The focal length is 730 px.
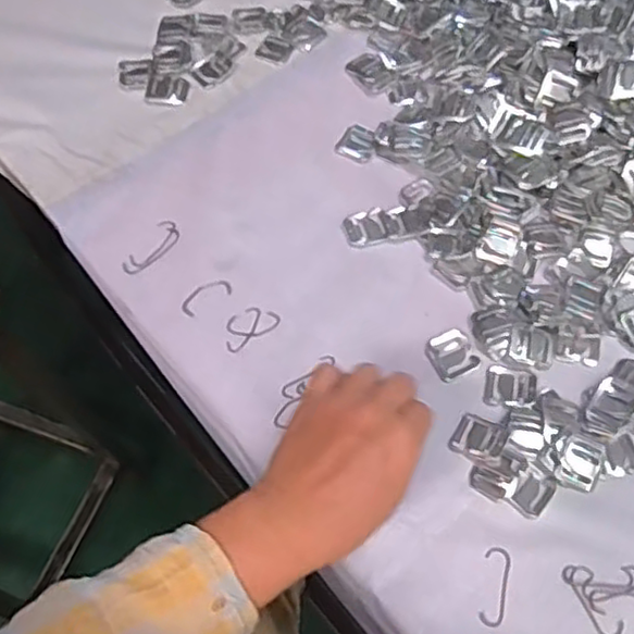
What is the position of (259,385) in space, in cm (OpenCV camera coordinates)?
(-4.0, 5.0, 51.7)

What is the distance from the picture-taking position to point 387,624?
1.421 feet

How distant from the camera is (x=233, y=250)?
0.572 m

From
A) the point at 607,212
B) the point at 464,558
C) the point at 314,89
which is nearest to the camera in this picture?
the point at 464,558

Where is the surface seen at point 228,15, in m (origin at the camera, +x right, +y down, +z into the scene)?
(-0.080, -0.276, 0.697)

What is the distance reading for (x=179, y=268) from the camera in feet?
1.859

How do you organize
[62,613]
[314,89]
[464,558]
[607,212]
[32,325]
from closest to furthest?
[62,613] < [464,558] < [607,212] < [314,89] < [32,325]

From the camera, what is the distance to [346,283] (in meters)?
0.552

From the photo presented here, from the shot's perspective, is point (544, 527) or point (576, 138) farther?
point (576, 138)

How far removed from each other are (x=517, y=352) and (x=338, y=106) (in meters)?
0.274

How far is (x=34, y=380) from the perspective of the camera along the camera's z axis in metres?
1.272

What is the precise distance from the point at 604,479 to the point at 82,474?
3.355 feet

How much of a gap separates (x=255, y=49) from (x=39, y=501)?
909mm

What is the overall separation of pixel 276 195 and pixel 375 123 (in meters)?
0.111

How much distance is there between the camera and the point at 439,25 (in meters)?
0.663

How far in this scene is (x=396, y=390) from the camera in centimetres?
41.7

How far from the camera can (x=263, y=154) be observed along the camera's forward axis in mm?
618

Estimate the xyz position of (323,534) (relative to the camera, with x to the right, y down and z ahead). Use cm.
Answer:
(0.4, 11.0, 35.7)

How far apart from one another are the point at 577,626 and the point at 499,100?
407 millimetres

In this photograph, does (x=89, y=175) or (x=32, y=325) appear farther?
(x=32, y=325)

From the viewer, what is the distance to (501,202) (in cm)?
56.2

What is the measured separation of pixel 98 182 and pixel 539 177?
35.7 cm
